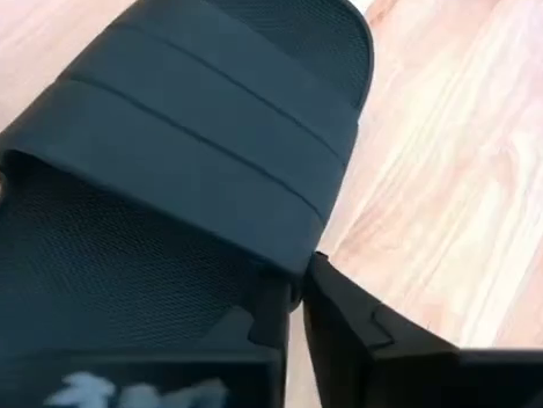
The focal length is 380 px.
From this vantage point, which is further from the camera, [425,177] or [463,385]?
[425,177]

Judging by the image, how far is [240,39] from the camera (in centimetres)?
11.5

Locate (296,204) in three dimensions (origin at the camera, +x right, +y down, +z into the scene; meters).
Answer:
(0.007, 0.000, 0.109)

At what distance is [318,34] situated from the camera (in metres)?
0.148

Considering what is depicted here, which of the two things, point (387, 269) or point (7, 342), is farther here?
point (387, 269)

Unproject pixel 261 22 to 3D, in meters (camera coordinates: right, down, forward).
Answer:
(-0.004, -0.068, 0.141)

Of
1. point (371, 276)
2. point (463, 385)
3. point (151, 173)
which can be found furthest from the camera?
point (371, 276)

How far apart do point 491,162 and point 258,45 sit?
15.2 centimetres

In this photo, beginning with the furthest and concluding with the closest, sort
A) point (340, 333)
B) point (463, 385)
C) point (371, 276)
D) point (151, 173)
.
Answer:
point (371, 276) → point (151, 173) → point (340, 333) → point (463, 385)

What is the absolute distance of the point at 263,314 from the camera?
68mm

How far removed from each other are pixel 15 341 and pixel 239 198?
0.265ft

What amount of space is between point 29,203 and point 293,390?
12.2 cm

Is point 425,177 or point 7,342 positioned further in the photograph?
point 425,177

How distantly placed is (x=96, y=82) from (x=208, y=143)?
0.032 m

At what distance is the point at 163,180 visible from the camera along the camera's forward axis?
9.6 cm

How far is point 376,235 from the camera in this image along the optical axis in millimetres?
178

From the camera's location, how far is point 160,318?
0.116 m

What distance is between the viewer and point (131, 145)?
0.310 feet

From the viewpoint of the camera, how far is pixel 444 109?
201 mm

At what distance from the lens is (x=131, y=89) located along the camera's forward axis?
97 mm

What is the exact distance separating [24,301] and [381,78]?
181 millimetres

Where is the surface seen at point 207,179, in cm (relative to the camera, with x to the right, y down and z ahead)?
(-1.7, -0.7, 10.0)

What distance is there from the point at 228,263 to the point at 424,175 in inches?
4.71
